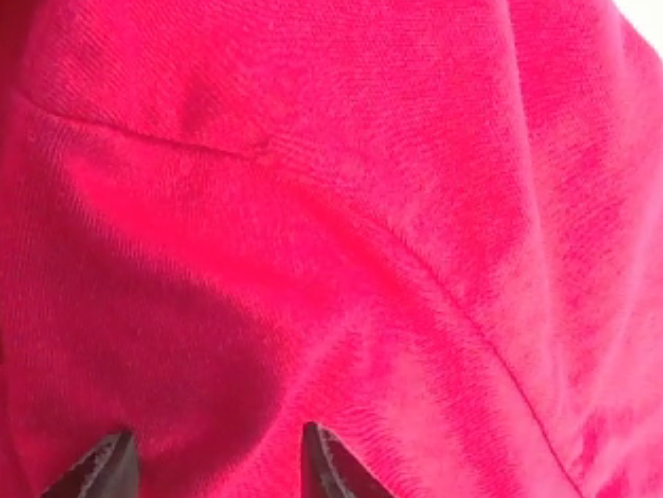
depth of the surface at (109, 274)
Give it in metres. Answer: 0.128 metres
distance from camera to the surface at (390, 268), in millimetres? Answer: 157 millimetres
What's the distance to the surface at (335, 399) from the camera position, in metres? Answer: 0.159 metres
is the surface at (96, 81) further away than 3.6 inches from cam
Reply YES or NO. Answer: YES
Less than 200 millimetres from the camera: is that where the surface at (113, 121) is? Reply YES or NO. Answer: YES
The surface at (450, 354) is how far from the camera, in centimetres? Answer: 17.0 centimetres
